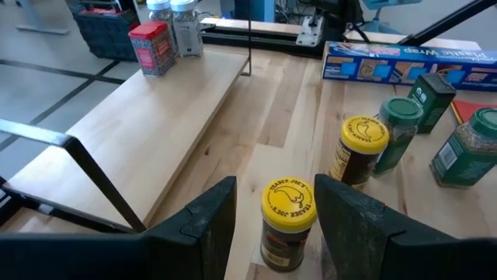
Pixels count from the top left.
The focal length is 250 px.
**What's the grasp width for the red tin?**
7.6 centimeters

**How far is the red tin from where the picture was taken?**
43.3 centimeters

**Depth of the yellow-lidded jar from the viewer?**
20.4 centimeters

